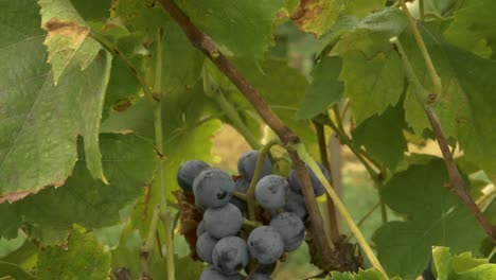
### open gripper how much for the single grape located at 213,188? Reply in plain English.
Edge to edge, the single grape located at 213,188 spans 15 millimetres.

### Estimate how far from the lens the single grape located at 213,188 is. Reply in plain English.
The range from the camera to the single grape located at 213,188 is 483 millimetres.

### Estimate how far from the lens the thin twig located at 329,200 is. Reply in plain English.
In this image, the depth of the thin twig located at 329,200 is roughly 587 millimetres.

